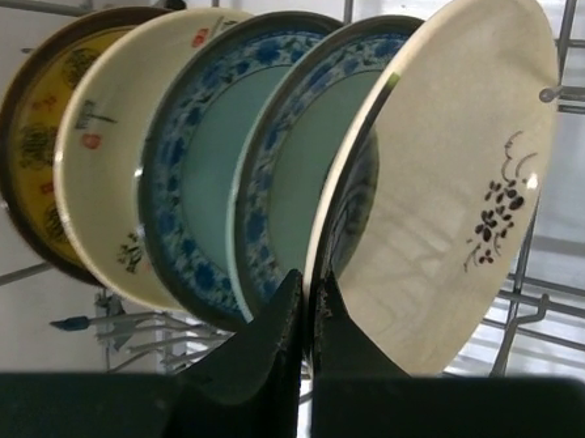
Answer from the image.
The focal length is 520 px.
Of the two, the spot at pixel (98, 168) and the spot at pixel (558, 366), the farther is the spot at pixel (558, 366).
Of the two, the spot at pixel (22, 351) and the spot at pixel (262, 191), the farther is the spot at pixel (22, 351).
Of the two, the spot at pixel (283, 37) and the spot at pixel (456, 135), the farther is the spot at pixel (283, 37).
